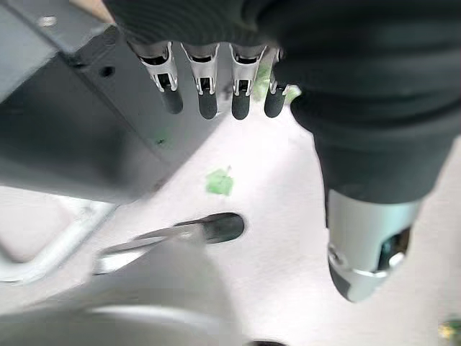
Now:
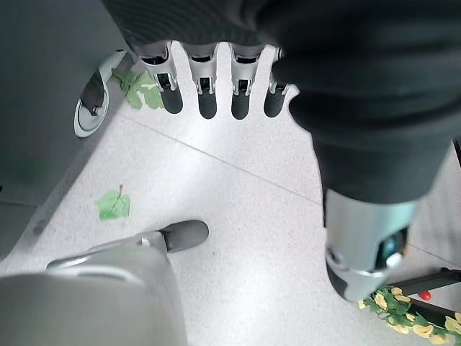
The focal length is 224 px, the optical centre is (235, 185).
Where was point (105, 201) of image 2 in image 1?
[213, 177]
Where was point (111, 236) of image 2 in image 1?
[211, 209]
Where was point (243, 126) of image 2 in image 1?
hidden
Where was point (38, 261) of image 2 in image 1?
[151, 212]
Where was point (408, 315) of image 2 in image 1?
out of view
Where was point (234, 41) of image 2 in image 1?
on the gripper
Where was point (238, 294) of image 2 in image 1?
[315, 305]
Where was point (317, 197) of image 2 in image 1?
[428, 231]
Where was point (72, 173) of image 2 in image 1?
[193, 146]
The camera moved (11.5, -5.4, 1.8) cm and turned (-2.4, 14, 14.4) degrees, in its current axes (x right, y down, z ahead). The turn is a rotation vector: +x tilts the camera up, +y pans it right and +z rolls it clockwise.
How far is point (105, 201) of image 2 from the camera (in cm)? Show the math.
Same point in image 1: (213, 177)
Lens distortion: small
With the camera's turn undone = (213, 177) rotated by (2.4, -14, -14.4) degrees = (153, 180)
Parallax in x = 153 - 105 = 48 px
Pixels from centre = 153 - 235 = -82 px
Depth = (focal length · move right - pixels from centre · move ahead) / parallax = (224 · 11.5 - (-82) · 1.8) / 48 = (2576 - (-147.6)) / 48 = 2723.6 / 48 = 56.7 cm
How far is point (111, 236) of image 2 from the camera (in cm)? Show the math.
Same point in image 1: (211, 209)
Lens distortion: small
With the camera's turn undone = (211, 209) rotated by (2.4, -14, -14.4) degrees = (160, 213)
Parallax in x = 160 - 111 = 49 px
Pixels from centre = 160 - 235 = -75 px
Depth = (focal length · move right - pixels from centre · move ahead) / parallax = (224 · 11.5 - (-75) · 1.8) / 49 = (2576 - (-135)) / 49 = 2711 / 49 = 55.3 cm
